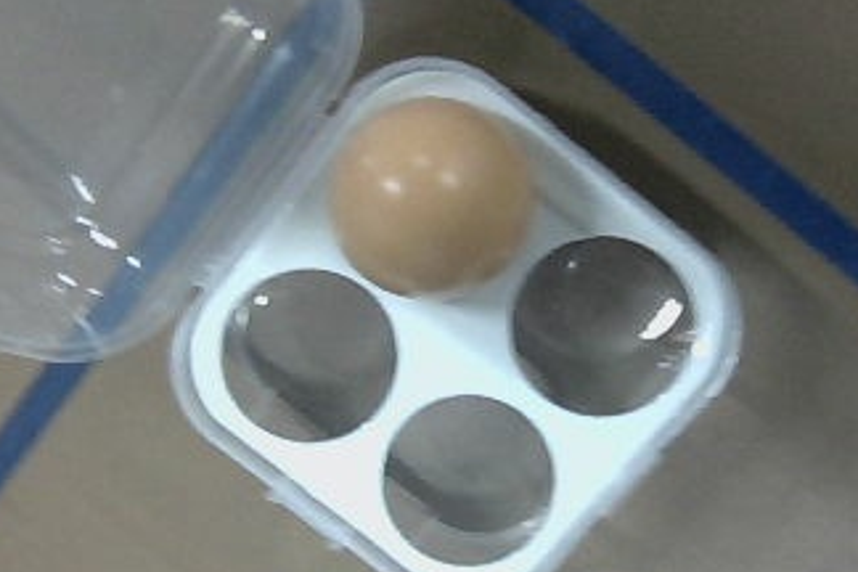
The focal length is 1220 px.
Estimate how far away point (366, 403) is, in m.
0.279
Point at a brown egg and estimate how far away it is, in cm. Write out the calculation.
Location: (435, 173)
Opposite edges: (332, 195), (533, 195)
Size in the image = 533 - 332 = 201 px
Actual size ≈ 4.0 cm
Depth = focal length * actual size / size in the image = 1220 * 4.0 / 201 = 24.3 cm
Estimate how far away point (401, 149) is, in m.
0.235
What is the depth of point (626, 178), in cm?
28.8
